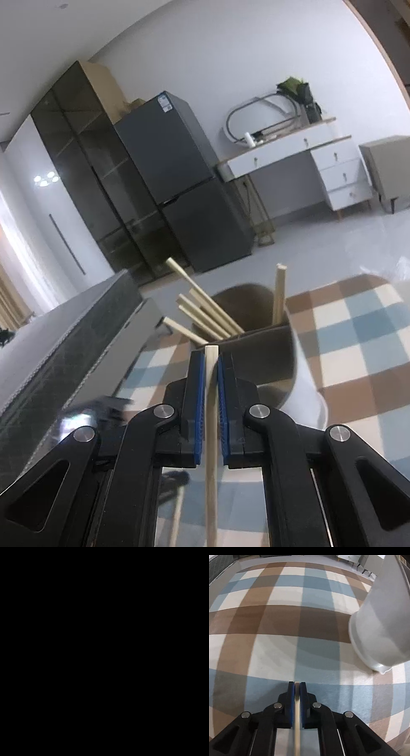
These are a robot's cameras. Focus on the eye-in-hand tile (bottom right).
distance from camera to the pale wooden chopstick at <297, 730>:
10 centimeters
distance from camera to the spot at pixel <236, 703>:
10 centimeters
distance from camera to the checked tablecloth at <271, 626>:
14 centimeters
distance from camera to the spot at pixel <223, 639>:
13 centimeters
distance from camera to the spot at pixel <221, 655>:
12 centimeters
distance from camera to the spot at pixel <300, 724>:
11 centimeters
